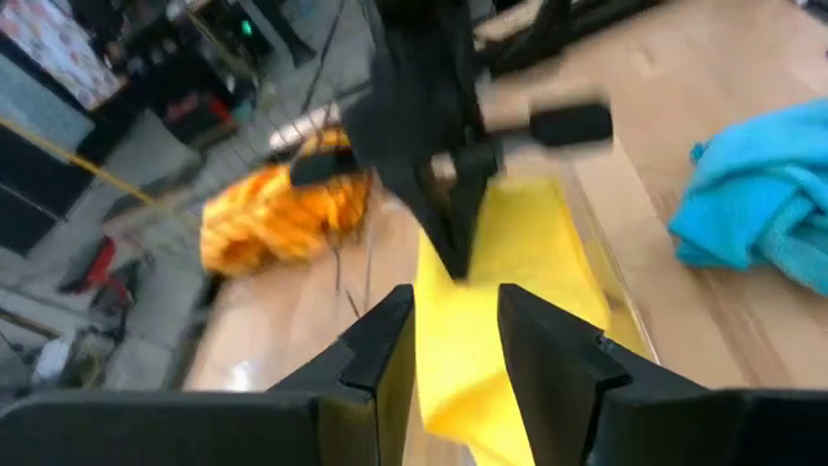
(1) Are my finger tips less than 16 inches off from the yellow cloth @ (519, 259)?
Solution: Yep
